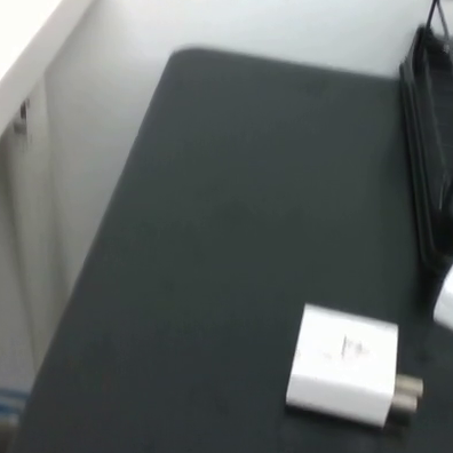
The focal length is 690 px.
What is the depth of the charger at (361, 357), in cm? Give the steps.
Actual span ≈ 5.3 cm
Edges: (347, 418), (370, 320)
Span in pixels = √((370 − 347)² + (418 − 320)²) = 101 px
Distance = focal length × actual span / span in pixels = 690 × 5.3 / 101 = 36.2 cm
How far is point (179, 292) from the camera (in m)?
0.422
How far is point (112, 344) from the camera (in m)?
0.382
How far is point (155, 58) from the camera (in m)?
0.748
